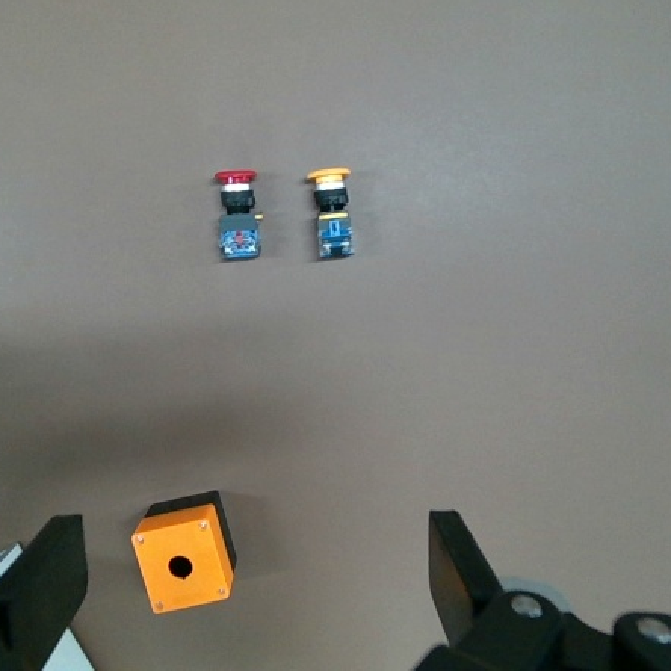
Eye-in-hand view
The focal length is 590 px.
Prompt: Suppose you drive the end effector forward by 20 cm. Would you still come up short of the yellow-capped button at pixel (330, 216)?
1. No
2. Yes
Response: 2.

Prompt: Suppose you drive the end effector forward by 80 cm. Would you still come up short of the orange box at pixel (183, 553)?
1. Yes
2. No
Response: 2.

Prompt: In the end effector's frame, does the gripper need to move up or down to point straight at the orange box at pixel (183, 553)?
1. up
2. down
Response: 2.

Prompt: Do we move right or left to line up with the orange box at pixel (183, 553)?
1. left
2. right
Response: 1.

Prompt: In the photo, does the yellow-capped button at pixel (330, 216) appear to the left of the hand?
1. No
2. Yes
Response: 1.

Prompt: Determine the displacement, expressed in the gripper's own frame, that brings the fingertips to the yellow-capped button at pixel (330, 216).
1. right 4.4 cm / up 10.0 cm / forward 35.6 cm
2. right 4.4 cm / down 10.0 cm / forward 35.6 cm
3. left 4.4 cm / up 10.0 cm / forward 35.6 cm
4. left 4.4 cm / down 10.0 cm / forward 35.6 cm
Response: 1.

